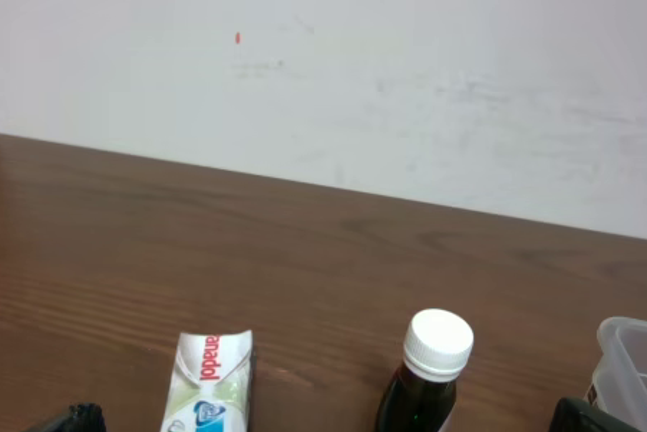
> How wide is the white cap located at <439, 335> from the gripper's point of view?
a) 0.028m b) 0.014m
a
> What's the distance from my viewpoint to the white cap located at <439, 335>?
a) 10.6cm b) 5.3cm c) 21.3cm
c
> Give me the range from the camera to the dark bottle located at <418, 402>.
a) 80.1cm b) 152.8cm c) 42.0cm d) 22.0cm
d
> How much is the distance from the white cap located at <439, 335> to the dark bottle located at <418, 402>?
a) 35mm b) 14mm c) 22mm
a
